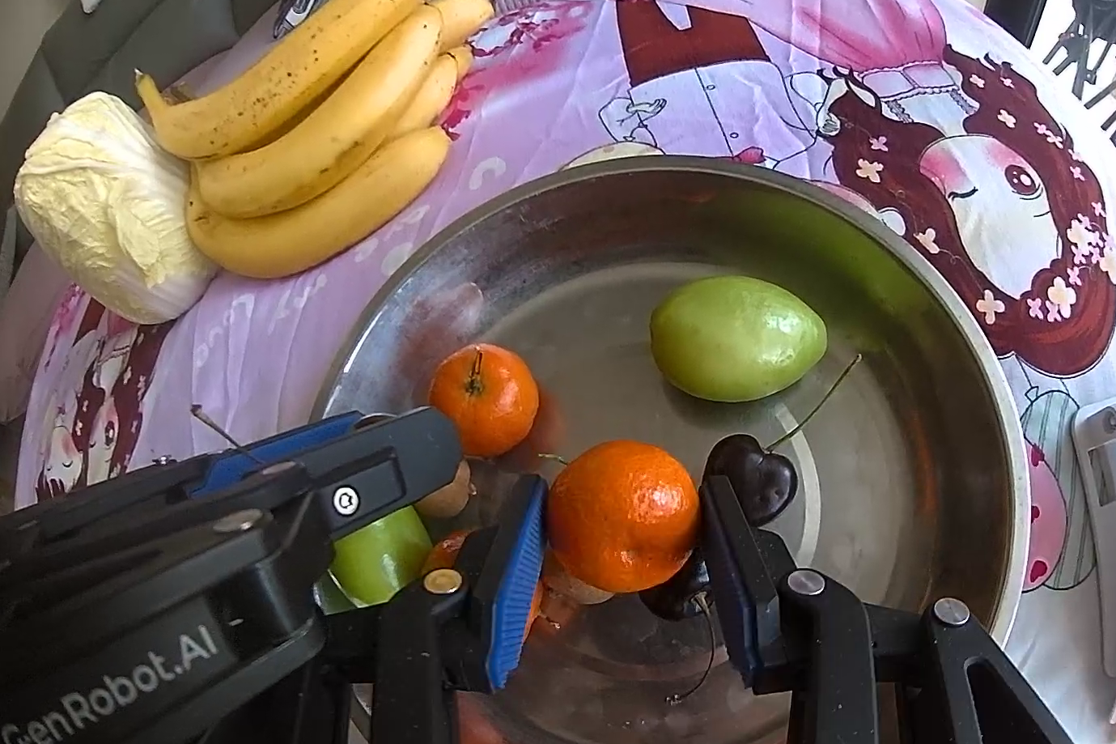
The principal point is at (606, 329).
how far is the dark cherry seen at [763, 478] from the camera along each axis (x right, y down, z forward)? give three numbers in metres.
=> (0.041, 0.034, 0.133)
